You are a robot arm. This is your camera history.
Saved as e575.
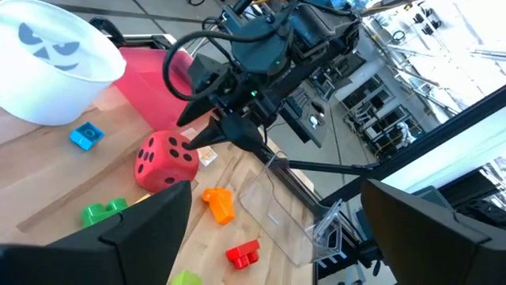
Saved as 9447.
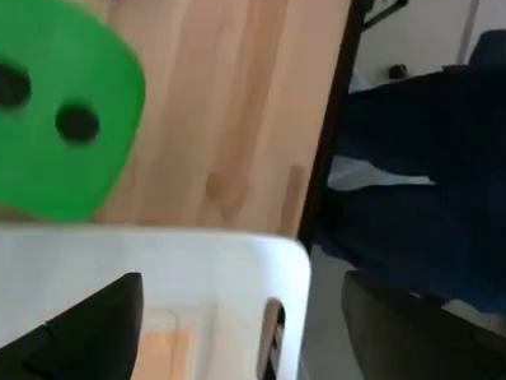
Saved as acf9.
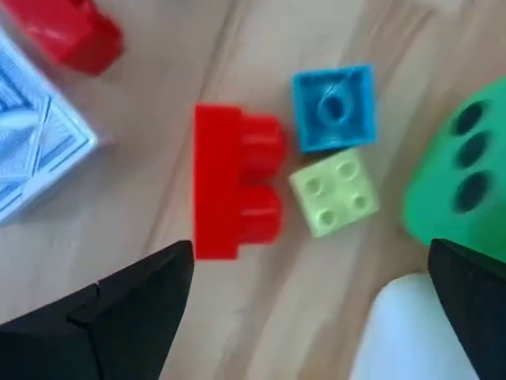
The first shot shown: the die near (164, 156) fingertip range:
32.4 cm
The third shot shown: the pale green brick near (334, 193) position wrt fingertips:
right: 1.2 cm, up: 0.4 cm, forward: 4.4 cm
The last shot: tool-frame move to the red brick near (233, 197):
left: 3.0 cm, up: 0.8 cm, forward: 3.1 cm
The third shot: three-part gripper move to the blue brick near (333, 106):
right: 1.1 cm, up: 4.0 cm, forward: 5.0 cm
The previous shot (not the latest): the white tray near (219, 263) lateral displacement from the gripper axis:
left: 0.4 cm
